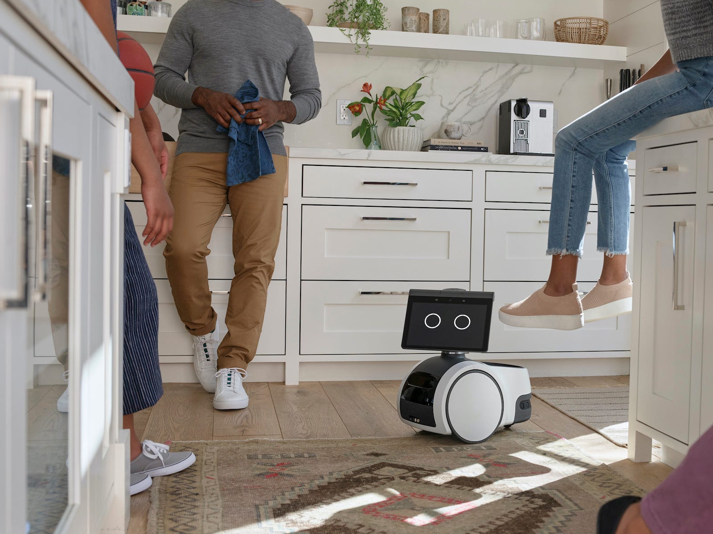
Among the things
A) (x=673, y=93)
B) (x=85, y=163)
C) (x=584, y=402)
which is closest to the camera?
(x=85, y=163)

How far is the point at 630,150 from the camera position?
7.39ft

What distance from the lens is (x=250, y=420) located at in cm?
247

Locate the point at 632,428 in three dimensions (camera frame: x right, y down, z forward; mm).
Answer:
(729, 426, 2057)

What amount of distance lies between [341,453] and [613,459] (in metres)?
0.72

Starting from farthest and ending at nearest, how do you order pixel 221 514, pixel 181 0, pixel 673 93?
pixel 181 0, pixel 673 93, pixel 221 514

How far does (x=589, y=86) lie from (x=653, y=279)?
220 centimetres

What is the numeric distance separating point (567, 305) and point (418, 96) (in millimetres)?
1896

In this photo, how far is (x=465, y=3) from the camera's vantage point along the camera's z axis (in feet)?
12.5

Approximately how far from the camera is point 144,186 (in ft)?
5.02

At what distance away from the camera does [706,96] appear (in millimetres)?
1920

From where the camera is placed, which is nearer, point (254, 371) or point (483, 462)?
point (483, 462)

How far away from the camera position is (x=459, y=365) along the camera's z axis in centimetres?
217

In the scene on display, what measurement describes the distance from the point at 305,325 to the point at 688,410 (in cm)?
158

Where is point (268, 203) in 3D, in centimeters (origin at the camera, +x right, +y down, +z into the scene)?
(-32, -23, 282)

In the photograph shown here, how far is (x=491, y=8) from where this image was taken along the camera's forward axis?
151 inches

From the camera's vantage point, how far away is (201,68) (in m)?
2.87

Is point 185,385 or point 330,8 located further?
point 330,8

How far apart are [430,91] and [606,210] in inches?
68.2

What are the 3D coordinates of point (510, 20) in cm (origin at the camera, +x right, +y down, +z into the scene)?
(77, -123, 385)

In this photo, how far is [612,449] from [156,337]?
4.22ft

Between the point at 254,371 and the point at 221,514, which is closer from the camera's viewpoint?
the point at 221,514

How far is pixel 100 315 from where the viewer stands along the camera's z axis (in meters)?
1.22
